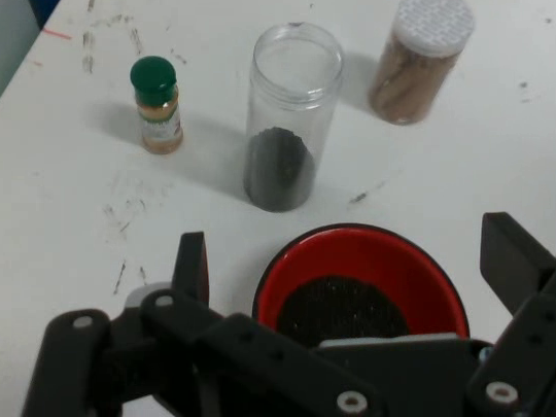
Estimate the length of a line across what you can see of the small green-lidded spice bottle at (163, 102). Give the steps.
Actual size: about 3.3 cm
Opposite edges: (138, 108), (177, 100)
Size in the image = sqrt((177 - 138)^2 + (108 - 100)^2) = 40 px
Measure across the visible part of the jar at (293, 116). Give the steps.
Actual size: about 5.9 cm
Opposite edges: (248, 114), (331, 119)
Size in the image = sqrt((331 - 248)^2 + (119 - 114)^2) = 83 px
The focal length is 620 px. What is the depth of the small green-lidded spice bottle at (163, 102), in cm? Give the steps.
Depth = focal length * actual size / size in the image = 620 * 3.3 / 40 = 51.1 cm
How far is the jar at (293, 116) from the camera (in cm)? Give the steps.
Depth = focal length * actual size / size in the image = 620 * 5.9 / 83 = 44.1 cm
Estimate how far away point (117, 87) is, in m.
0.616
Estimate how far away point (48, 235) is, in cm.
53.6
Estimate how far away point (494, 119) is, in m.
0.610
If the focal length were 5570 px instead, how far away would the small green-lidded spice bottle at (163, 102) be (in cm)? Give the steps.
Depth = focal length * actual size / size in the image = 5570 * 3.3 / 40 = 459.5 cm
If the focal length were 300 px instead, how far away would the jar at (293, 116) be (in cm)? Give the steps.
Depth = focal length * actual size / size in the image = 300 * 5.9 / 83 = 21.3 cm
